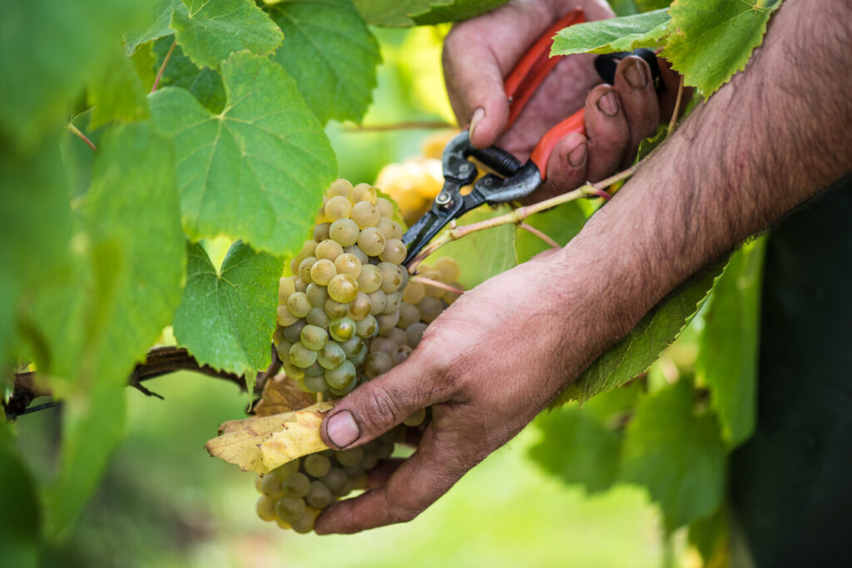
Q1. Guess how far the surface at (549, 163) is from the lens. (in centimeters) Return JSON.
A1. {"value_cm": 66.9}

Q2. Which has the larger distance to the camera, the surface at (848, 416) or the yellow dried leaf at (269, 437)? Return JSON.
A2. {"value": "surface at (848, 416)"}

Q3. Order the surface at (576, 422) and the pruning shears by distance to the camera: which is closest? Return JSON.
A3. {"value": "pruning shears"}

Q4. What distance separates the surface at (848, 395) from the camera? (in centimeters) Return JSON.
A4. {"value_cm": 72.2}

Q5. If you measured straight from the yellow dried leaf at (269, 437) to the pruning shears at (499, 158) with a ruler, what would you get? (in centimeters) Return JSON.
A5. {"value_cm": 24.2}

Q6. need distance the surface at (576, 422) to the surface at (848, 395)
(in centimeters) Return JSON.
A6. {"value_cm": 26.5}

